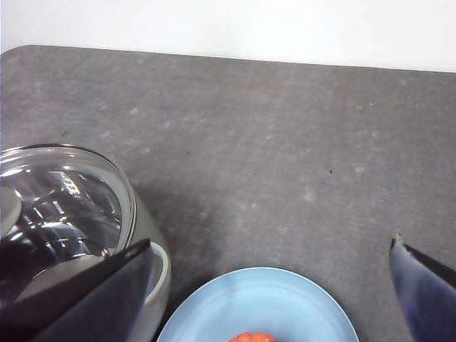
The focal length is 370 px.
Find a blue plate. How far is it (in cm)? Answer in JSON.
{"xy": [274, 301], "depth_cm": 40.6}
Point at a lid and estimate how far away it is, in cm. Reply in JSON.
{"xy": [67, 210], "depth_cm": 42.8}
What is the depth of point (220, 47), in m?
0.77
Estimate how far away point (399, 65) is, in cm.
70.4
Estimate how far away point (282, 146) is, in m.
0.58
